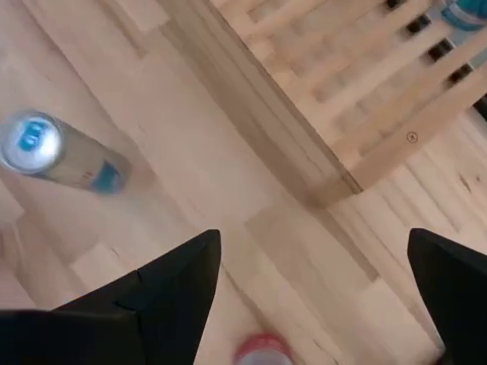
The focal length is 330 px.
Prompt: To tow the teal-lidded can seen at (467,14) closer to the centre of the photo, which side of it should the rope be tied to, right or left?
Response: left

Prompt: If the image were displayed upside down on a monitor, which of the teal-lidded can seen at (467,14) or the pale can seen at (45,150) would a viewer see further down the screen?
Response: the teal-lidded can

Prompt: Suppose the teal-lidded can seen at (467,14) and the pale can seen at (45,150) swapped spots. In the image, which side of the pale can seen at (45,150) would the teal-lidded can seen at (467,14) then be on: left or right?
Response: left

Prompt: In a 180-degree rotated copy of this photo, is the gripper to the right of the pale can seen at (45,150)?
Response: no

